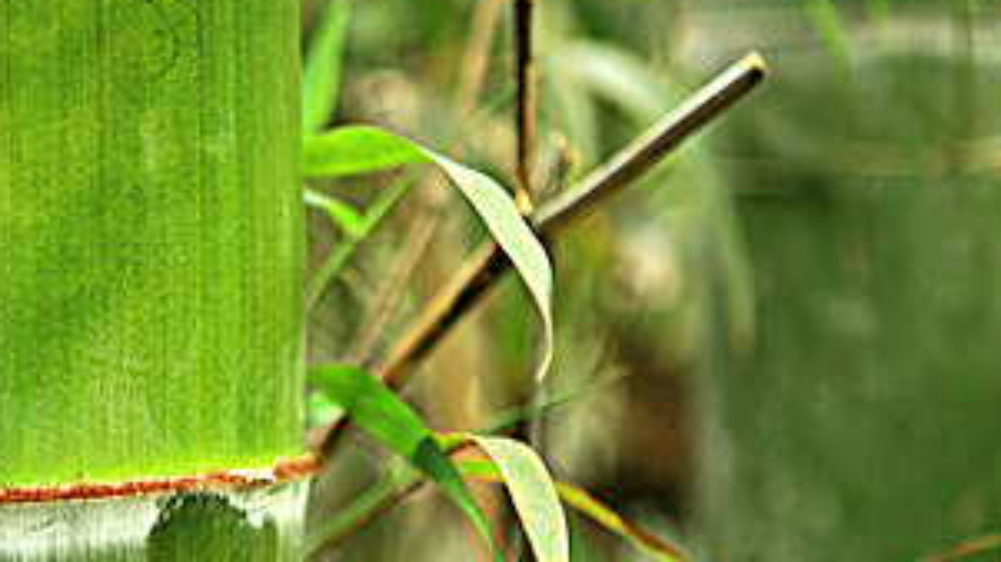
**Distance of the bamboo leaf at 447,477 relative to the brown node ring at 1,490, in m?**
0.082 metres

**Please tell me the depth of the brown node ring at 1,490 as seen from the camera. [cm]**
41.4 centimetres

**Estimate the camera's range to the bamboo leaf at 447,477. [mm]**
450 millimetres

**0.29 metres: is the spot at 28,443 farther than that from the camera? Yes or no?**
Yes

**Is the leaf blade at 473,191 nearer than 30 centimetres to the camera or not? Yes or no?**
No

